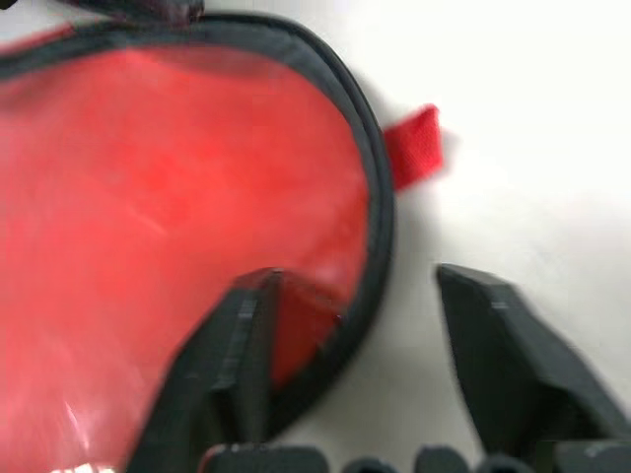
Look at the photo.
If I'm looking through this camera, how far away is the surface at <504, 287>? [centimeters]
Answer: 7.9 centimeters
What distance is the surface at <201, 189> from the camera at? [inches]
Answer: 5.0 inches
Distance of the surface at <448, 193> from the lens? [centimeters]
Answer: 12.7 centimeters
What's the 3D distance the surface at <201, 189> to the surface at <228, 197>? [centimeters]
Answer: 1.0 centimeters
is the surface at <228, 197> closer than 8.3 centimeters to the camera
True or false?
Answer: False
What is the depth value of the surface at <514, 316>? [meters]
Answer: 0.072 meters
